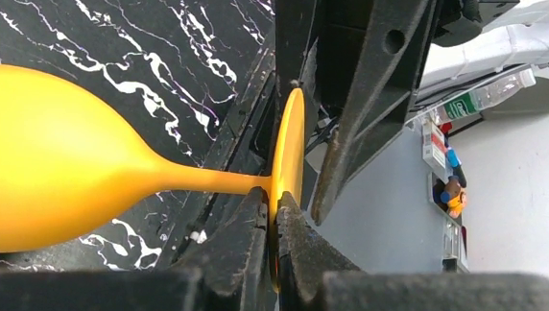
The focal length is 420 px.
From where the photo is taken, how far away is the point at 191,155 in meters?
0.425

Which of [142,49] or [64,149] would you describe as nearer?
[64,149]

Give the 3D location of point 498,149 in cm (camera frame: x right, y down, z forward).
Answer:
(147.5, -4.2, 270.2)

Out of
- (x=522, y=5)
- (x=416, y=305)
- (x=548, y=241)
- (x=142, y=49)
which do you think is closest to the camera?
(x=416, y=305)

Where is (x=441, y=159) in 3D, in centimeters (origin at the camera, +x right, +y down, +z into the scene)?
(35.4, 0.9, 87.3)

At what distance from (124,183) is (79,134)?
0.024 meters

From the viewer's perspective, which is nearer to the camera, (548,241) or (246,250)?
(246,250)

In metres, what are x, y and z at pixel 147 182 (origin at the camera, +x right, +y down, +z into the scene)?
(-0.049, 0.010, 0.160)

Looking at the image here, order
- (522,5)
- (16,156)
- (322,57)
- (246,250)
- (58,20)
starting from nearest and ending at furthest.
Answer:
1. (246,250)
2. (16,156)
3. (322,57)
4. (522,5)
5. (58,20)

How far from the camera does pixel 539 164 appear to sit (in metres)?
2.470

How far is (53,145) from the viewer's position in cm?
14.6

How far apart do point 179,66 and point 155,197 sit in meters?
0.147

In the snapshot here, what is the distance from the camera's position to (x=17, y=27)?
1.083 ft

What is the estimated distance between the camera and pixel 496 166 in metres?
2.641

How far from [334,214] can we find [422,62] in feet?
1.301

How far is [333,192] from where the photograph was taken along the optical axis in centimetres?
17.5

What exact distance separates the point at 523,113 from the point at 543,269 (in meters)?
1.091

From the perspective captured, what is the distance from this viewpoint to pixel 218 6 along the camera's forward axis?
0.517 metres

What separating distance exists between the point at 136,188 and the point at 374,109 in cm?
10.9

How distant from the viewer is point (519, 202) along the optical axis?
2.416m

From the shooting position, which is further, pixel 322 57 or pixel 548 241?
pixel 548 241

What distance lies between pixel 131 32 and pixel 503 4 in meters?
0.328

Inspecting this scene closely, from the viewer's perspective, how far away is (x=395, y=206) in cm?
71.3
